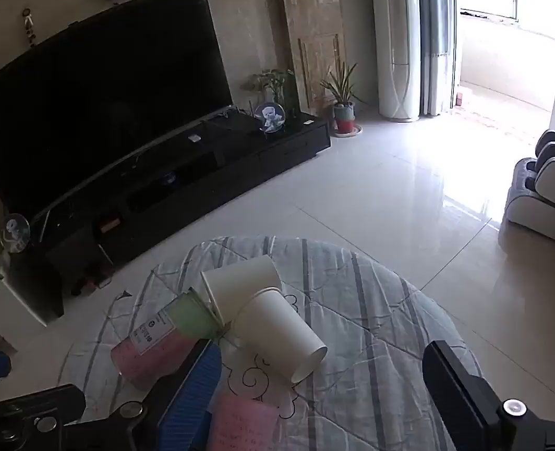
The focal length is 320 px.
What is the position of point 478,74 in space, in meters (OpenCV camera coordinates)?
(2.223, -1.837, 2.894)

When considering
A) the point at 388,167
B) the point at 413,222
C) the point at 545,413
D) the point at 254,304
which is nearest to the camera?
the point at 254,304

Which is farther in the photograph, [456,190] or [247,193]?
[247,193]

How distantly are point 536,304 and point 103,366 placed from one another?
1.490 metres

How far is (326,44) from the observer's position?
2.100 m

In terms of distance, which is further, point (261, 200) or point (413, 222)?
point (261, 200)

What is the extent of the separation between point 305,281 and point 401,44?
7.896 feet

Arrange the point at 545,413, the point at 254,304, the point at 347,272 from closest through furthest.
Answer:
the point at 254,304 < the point at 347,272 < the point at 545,413

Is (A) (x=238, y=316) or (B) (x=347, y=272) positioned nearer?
(A) (x=238, y=316)

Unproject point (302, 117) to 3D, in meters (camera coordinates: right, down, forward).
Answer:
(0.161, -0.767, 2.177)

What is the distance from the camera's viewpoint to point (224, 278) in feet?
1.254

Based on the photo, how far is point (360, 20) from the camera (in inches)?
88.81

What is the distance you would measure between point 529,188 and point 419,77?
1.458 metres

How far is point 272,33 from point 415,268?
70.08 inches

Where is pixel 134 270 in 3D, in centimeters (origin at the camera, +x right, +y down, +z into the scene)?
(-80.5, 22.9, 166.1)

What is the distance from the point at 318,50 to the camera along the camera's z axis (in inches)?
82.75

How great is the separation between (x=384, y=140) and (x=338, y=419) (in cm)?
224.6

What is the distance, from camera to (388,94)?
2414 millimetres

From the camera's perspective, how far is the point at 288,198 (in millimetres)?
1866

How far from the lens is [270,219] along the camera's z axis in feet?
5.720

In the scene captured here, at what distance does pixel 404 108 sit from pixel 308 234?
161.1 cm

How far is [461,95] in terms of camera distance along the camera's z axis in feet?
8.773

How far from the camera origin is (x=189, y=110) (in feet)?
5.775
